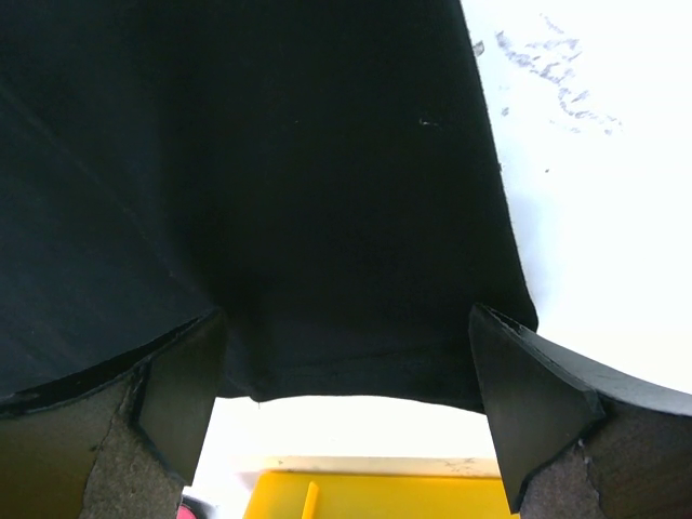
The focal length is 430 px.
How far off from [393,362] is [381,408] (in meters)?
0.050

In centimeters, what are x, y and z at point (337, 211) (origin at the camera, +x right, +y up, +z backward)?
(-0.4, 1.5, -12.5)

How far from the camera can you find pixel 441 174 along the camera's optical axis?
0.113 m

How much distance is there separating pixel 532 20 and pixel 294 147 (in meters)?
0.063

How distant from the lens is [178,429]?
10.6 cm

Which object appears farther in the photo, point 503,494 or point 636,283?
point 503,494

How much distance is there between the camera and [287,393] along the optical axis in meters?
0.186

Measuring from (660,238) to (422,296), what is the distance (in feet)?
0.231

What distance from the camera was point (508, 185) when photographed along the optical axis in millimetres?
116

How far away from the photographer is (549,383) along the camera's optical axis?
3.49 inches

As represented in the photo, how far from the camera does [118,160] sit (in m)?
0.127

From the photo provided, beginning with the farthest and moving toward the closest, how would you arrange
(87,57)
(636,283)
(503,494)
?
(503,494) → (636,283) → (87,57)

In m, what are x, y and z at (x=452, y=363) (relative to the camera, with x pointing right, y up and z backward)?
(0.038, -0.039, -0.161)

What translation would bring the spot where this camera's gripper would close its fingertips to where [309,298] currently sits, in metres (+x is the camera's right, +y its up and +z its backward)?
(-0.013, 0.005, -0.002)

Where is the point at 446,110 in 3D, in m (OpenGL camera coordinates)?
(0.023, 0.036, -0.102)

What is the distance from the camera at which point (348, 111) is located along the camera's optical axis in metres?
0.105

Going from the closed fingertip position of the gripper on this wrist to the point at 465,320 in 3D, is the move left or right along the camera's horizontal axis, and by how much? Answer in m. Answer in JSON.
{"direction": "right", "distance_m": 0.041}

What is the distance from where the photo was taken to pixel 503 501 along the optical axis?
0.727ft

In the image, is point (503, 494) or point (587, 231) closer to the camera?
point (587, 231)

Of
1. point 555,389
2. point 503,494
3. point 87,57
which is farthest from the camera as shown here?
point 503,494

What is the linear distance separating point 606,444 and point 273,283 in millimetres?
108

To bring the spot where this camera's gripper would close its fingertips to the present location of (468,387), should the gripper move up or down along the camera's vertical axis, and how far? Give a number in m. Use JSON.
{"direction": "down", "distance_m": 0.031}

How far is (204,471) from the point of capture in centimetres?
31.0

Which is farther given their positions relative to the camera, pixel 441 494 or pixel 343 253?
pixel 441 494

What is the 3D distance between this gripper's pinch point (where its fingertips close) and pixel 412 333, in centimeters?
2.6

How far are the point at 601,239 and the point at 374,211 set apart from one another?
6.7 cm

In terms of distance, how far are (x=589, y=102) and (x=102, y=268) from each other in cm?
16.9
